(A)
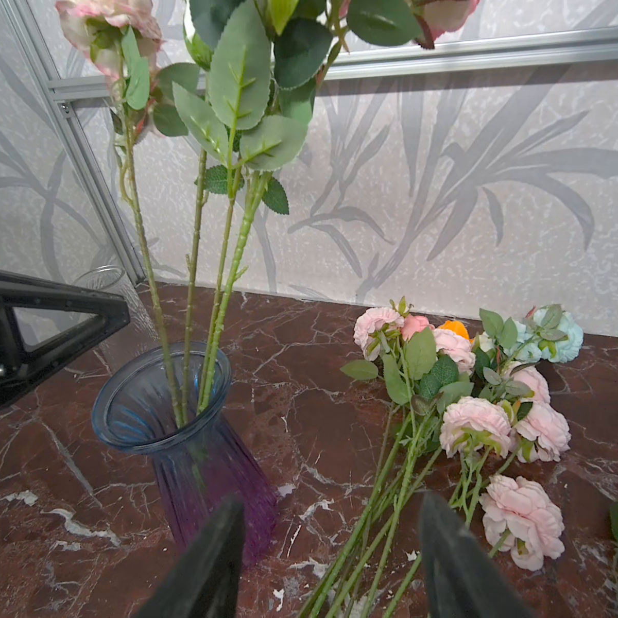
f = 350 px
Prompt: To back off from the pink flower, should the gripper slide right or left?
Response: left

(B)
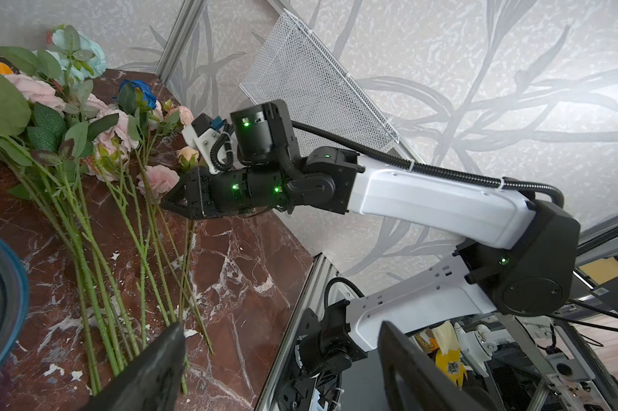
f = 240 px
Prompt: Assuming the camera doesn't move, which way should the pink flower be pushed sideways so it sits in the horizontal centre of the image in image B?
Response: right

